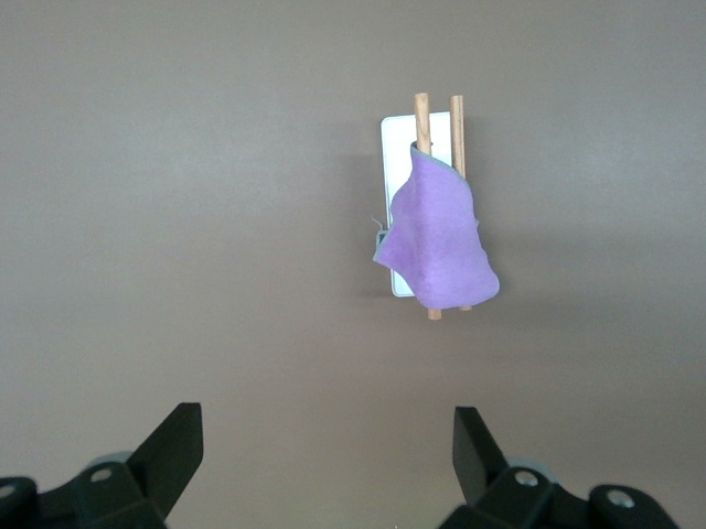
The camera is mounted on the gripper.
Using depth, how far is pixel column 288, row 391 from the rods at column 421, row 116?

42.1 cm.

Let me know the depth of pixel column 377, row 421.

63.1 cm.

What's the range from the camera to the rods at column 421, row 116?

43.4 cm.

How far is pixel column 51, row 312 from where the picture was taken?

61.1 cm.

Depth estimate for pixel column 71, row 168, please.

57.7 cm.

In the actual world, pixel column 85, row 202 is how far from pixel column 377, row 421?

51.7 cm.

